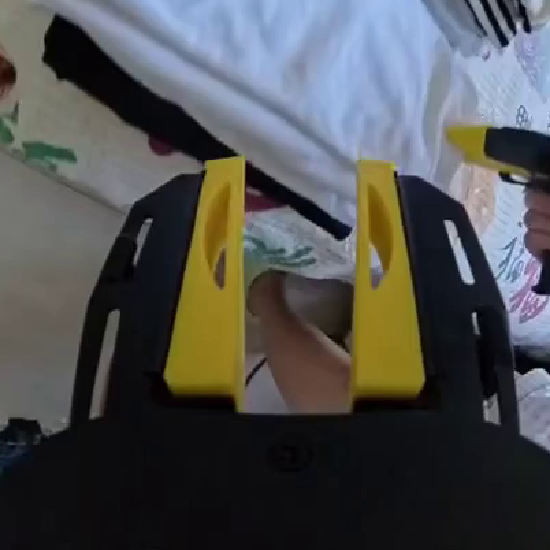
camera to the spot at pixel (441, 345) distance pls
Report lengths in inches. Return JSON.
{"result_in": 2.9}
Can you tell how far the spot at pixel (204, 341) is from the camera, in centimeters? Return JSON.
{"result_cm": 7.7}
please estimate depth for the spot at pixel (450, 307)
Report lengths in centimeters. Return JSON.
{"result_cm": 7.8}
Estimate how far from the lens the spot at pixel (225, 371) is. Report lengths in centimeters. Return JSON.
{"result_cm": 7.3}
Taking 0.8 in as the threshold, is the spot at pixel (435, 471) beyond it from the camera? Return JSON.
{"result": true}
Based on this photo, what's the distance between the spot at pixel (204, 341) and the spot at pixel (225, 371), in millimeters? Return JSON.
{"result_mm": 8}
